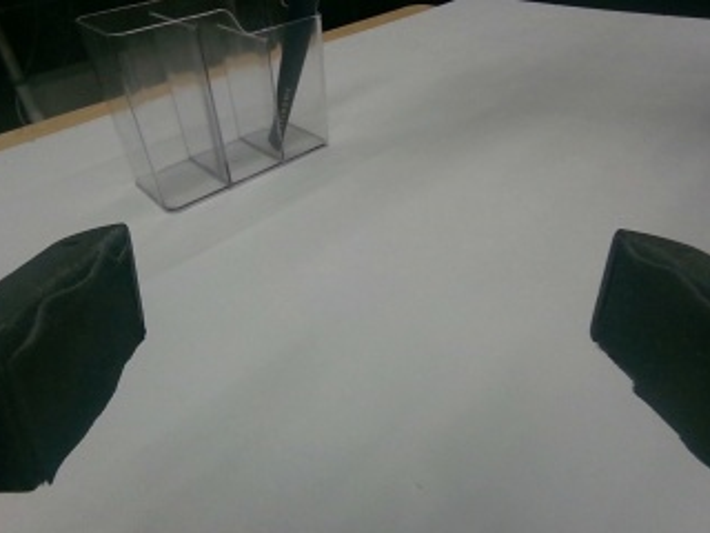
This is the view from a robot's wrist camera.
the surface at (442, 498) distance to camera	152 mm
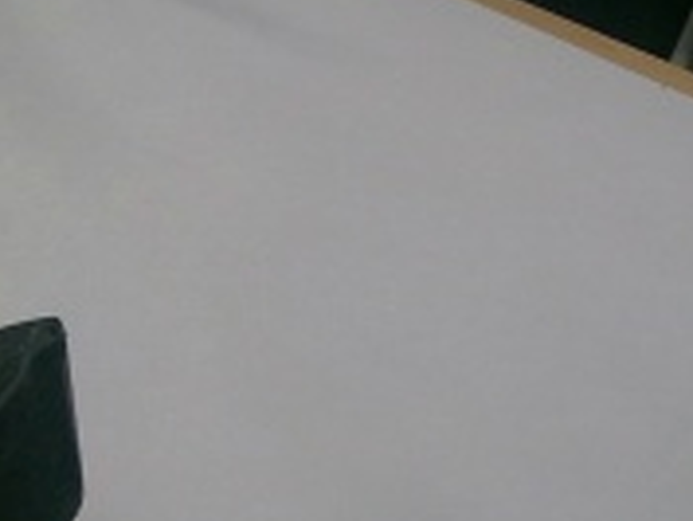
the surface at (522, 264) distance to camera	276 mm
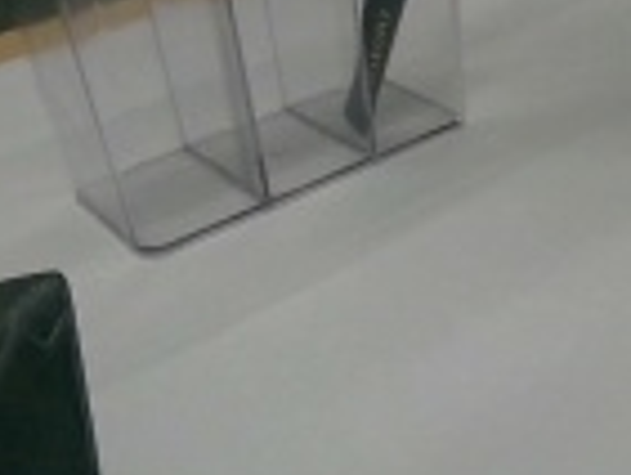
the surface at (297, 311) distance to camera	274 mm
